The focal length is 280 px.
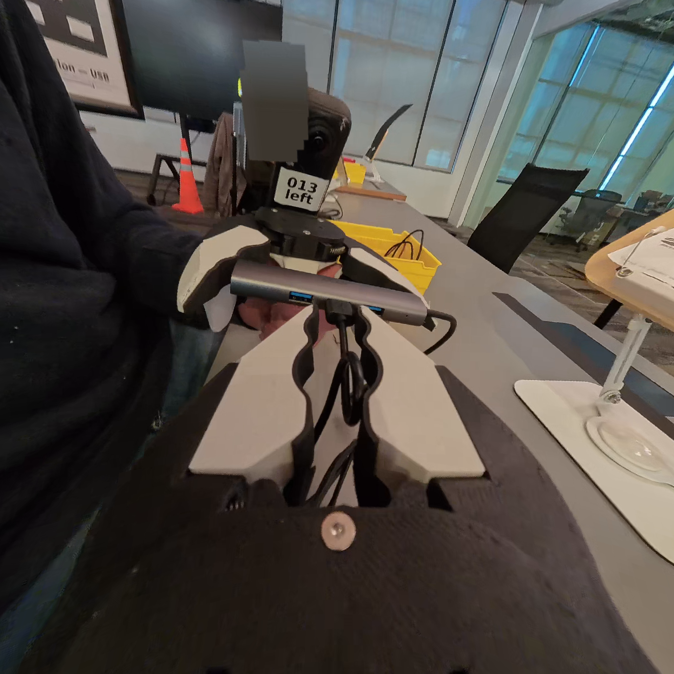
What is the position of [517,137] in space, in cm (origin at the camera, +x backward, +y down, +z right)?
(-464.9, -327.5, 296.9)

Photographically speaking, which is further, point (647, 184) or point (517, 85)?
point (647, 184)

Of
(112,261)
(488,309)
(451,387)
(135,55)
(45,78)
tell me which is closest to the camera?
(451,387)

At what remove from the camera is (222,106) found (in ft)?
9.679

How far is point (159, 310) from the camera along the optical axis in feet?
1.068

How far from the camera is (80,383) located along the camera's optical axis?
229 mm

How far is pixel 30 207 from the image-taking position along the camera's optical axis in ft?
0.659

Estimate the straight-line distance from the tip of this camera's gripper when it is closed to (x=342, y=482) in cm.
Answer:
17.0

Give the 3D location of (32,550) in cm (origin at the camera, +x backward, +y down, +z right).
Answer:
(-19.4, 14.6, -20.9)

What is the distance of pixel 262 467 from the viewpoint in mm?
64

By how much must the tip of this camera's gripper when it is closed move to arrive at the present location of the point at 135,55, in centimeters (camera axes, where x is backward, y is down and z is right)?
(-252.8, -264.9, -190.9)

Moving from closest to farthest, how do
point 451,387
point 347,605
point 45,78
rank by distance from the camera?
point 347,605 → point 451,387 → point 45,78

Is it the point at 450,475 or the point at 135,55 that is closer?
the point at 450,475

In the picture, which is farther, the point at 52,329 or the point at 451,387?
the point at 52,329

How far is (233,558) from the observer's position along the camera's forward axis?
46 millimetres

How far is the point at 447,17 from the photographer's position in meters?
3.782

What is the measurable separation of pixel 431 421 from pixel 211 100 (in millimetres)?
3980

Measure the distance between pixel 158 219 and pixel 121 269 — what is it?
0.081 m

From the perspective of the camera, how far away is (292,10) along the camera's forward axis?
3.604 meters

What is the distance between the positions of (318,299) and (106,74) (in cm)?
76.6

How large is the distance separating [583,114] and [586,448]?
6.665 metres

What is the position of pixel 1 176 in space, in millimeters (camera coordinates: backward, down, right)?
(-183, -104, -217)

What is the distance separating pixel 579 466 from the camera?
12.02 inches

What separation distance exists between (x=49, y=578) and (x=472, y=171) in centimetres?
585.9

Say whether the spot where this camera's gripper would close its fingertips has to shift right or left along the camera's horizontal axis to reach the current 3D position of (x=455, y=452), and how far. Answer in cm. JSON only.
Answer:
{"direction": "right", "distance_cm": 2.8}

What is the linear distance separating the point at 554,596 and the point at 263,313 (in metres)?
0.236

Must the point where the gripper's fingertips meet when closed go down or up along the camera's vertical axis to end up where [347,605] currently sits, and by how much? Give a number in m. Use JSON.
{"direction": "down", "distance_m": 0.054}
